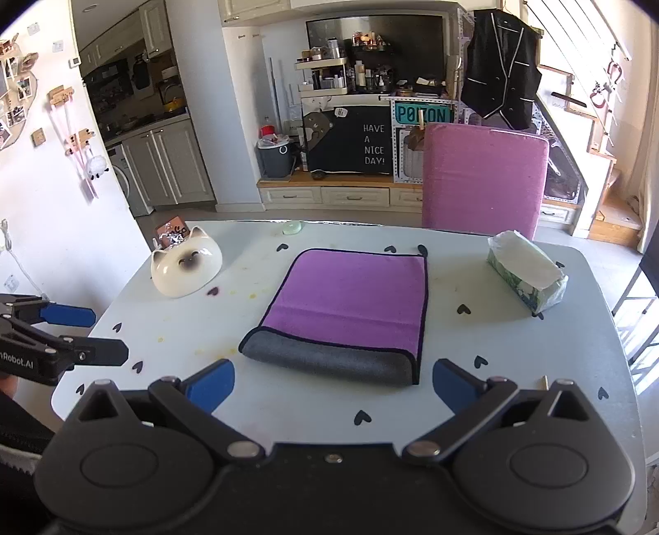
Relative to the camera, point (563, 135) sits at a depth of 134.8 cm.
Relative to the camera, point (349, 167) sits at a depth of 201.8 cm.
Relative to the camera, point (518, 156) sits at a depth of 139.7 cm.
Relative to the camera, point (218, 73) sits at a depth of 157.2 cm.
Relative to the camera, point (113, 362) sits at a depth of 16.3 cm.
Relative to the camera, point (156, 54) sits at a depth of 146.4 cm.
